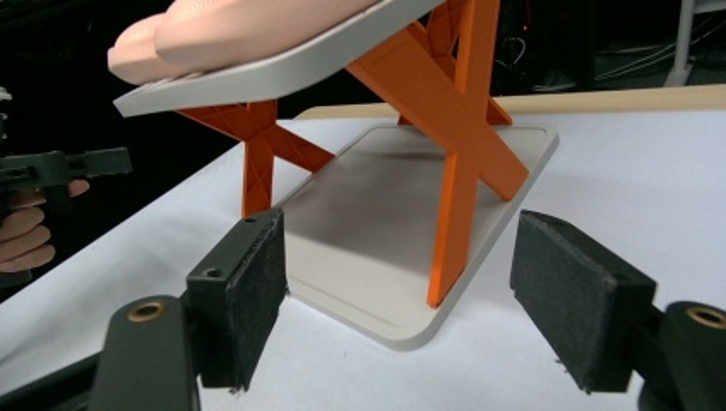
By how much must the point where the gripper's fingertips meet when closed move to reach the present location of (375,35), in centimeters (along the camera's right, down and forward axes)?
(-0.3, -7.8, 3.9)

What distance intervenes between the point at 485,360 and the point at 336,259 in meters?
0.139

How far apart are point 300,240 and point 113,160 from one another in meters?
0.203

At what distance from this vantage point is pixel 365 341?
24.1cm

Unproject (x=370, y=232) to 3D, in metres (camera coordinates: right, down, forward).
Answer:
(0.007, 0.021, 0.314)

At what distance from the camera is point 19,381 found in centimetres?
34.0

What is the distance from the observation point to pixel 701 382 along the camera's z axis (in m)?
0.050

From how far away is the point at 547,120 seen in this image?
376 mm

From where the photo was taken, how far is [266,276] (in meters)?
0.085

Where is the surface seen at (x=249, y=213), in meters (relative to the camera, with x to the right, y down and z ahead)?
(-0.116, 0.006, 0.382)

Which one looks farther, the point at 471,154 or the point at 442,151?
the point at 442,151

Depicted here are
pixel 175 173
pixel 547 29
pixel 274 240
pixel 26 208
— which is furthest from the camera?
pixel 547 29

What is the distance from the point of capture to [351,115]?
0.647 meters

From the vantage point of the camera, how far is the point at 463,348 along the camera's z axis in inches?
8.39

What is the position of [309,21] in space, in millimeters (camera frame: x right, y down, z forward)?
(-24, -84, 167)

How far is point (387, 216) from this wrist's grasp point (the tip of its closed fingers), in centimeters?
21.2

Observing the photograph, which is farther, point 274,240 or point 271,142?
point 271,142

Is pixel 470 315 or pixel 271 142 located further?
pixel 271 142

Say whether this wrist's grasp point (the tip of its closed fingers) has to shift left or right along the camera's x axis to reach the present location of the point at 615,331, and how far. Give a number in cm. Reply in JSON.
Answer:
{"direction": "right", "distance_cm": 3.8}

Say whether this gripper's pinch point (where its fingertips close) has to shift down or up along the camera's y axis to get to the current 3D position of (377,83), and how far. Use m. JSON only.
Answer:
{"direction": "up", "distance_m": 0.061}

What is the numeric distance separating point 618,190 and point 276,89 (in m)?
0.255

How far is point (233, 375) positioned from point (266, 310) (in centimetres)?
1.8

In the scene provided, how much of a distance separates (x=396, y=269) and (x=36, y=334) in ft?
1.326

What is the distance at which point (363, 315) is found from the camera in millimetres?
244

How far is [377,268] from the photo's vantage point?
276mm

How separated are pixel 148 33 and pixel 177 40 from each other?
0.081 meters

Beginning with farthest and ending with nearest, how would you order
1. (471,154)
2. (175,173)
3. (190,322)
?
(175,173)
(471,154)
(190,322)
